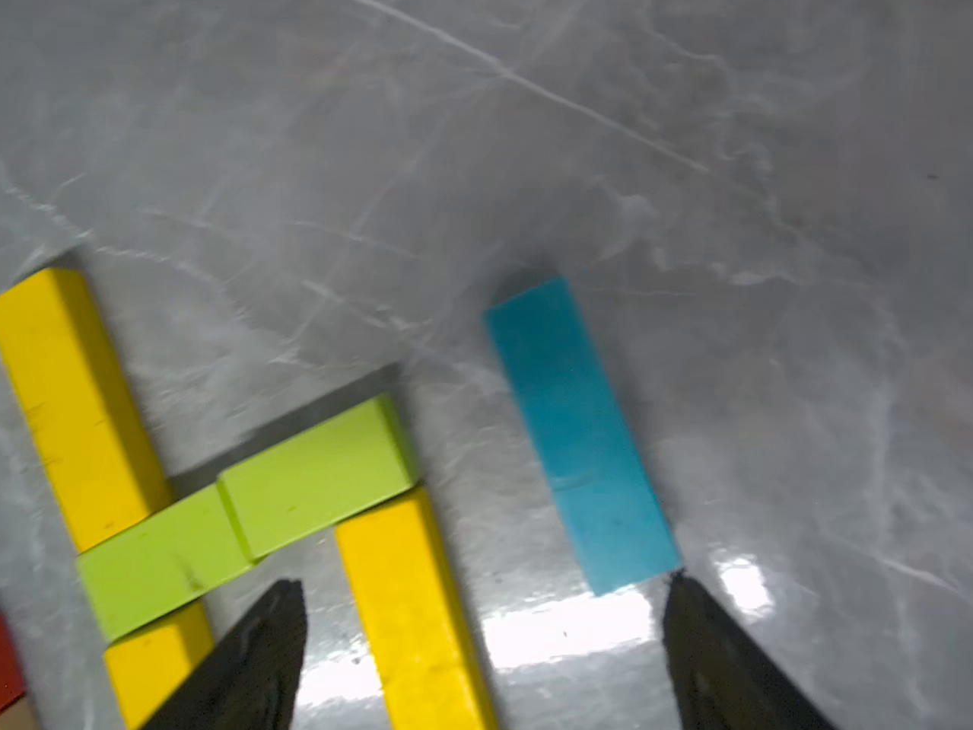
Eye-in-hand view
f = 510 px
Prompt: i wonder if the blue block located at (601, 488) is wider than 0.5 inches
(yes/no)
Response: yes

